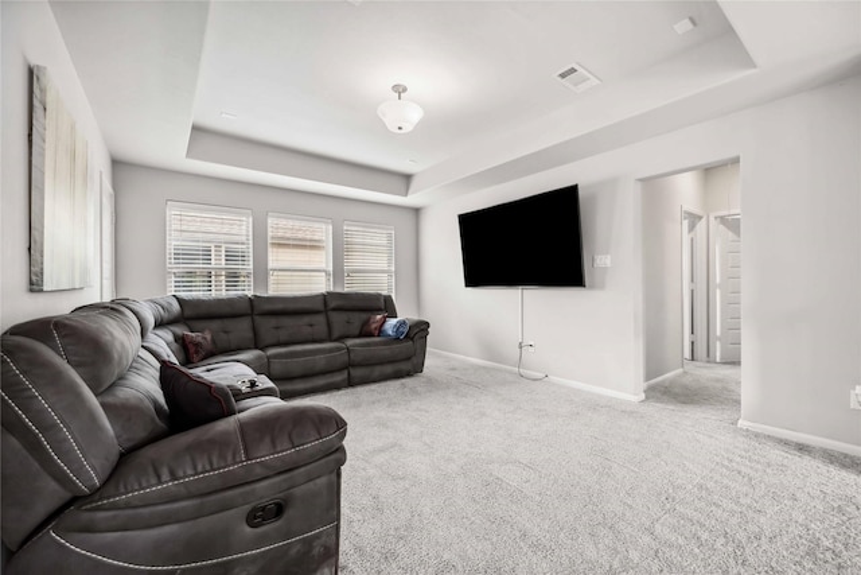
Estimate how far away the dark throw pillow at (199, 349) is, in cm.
341.4
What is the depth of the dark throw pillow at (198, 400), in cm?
136.2
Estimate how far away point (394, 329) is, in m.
4.488
